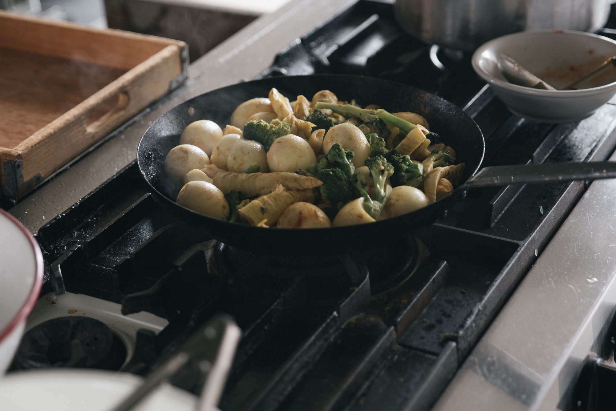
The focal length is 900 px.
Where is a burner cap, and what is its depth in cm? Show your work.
Location: (69, 346)
Edge pixels: (18, 348), (122, 344)
Apparent size = √((122 - 18)² + (348 - 344)²) = 104 px
Actual size ≈ 8.6 cm
Depth = focal length · actual size / apparent size = 900 · 8.6 / 104 = 74.4 cm
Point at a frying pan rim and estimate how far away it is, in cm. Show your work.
Location: (311, 231)
Edge pixels: (139, 167), (484, 149)
Apparent size = √((484 - 139)² + (167 - 149)²) = 345 px
Actual size ≈ 29.5 cm
Depth = focal length · actual size / apparent size = 900 · 29.5 / 345 = 77.0 cm
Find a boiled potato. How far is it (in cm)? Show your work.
Location: (303, 217)
Edge pixels: (279, 217), (329, 219)
Apparent size = √((329 - 279)² + (219 - 217)²) = 50 px
Actual size ≈ 4.2 cm
Depth = focal length · actual size / apparent size = 900 · 4.2 / 50 = 75.6 cm
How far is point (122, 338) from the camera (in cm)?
76.1
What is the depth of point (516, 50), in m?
1.071
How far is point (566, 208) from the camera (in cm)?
88.1
